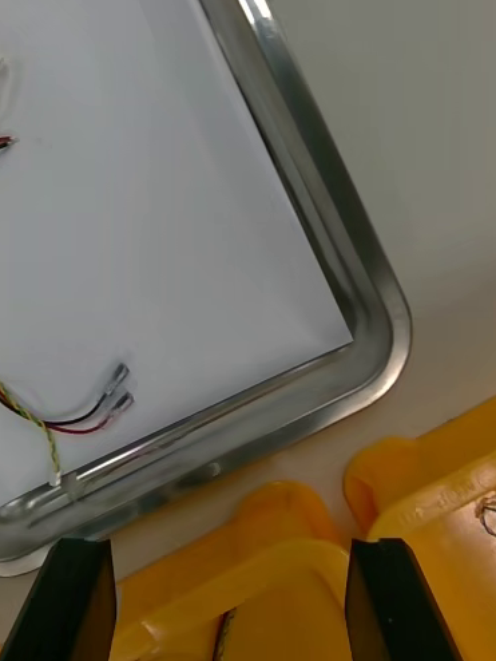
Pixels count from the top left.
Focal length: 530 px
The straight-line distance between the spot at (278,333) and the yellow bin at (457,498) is 11 cm.
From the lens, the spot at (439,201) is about 27 cm away.
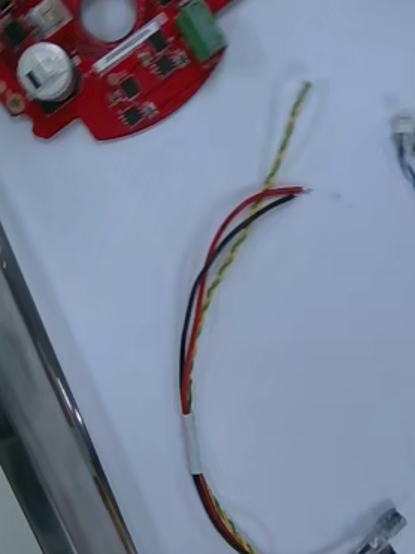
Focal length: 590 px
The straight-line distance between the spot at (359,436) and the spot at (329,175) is 10 cm.
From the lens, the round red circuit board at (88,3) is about 20 cm away.
